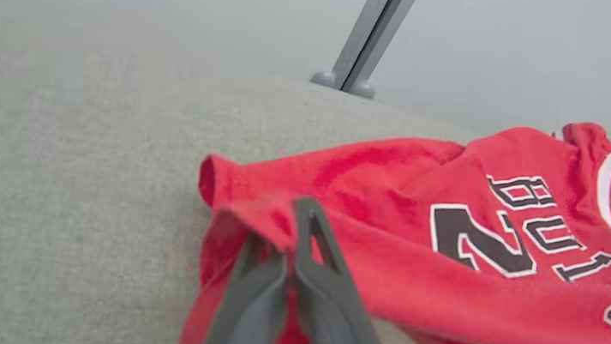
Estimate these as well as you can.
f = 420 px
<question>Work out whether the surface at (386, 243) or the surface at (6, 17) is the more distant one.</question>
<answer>The surface at (6, 17).</answer>
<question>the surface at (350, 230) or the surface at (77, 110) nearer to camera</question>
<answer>The surface at (350, 230).</answer>
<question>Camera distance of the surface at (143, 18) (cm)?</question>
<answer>Approximately 57.7 centimetres.</answer>
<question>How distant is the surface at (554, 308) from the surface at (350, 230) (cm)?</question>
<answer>Approximately 11.3 centimetres.</answer>
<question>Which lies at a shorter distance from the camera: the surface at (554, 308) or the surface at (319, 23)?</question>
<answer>The surface at (554, 308).</answer>
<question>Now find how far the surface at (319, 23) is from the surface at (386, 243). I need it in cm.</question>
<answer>Approximately 49.9 centimetres.</answer>
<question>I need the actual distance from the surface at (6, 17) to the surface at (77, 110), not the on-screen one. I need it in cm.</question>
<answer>Approximately 11.2 centimetres.</answer>
